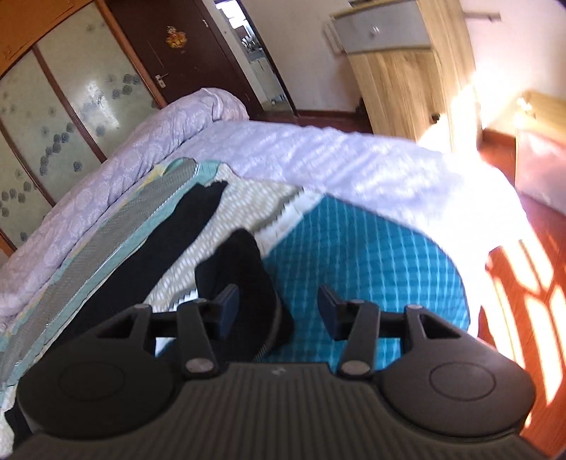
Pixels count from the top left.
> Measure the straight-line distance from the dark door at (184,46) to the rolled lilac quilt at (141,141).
roughly 176.4 centimeters
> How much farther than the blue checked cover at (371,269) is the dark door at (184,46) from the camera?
roughly 184.3 centimeters
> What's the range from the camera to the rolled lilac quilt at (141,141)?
roughly 102.9 centimeters
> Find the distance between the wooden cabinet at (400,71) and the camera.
roughly 68.3 centimeters
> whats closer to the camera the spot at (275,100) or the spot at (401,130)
the spot at (401,130)
